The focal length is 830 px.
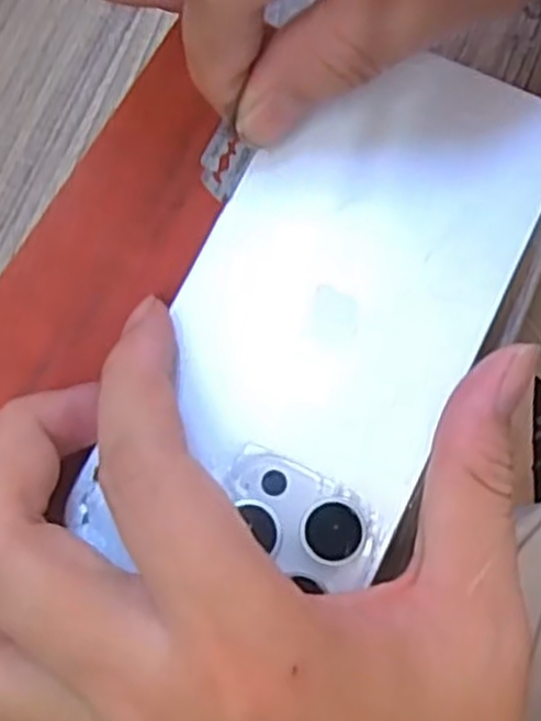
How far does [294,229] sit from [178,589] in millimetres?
99

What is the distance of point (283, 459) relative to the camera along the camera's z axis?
20.8 centimetres

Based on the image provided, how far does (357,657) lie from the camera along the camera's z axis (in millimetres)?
174

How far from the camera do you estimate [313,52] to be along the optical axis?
194 millimetres

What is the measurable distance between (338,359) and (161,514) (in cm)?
6.6

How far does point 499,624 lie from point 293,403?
0.071 m

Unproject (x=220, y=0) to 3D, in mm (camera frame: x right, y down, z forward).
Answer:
(-11, -78, 177)

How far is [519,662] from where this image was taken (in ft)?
0.617

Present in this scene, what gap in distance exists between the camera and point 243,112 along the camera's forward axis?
206 millimetres

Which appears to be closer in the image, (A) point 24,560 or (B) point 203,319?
(A) point 24,560

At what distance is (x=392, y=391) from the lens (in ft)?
0.690

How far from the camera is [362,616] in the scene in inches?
7.21

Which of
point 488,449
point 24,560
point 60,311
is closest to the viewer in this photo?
point 24,560

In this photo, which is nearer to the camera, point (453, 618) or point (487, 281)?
point (453, 618)

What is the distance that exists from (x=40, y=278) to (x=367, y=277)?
0.090 meters

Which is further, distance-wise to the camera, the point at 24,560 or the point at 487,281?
the point at 487,281

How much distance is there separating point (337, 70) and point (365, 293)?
2.22 inches

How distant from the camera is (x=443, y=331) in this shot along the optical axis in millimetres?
211

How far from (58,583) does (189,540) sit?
0.029m

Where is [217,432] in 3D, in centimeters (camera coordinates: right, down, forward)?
(-1.3, 1.8, 20.9)

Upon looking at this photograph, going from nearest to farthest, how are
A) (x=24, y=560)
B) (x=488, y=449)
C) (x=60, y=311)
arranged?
(x=24, y=560), (x=488, y=449), (x=60, y=311)

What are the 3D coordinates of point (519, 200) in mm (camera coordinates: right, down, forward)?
(66, -43, 219)

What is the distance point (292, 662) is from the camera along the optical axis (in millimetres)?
166
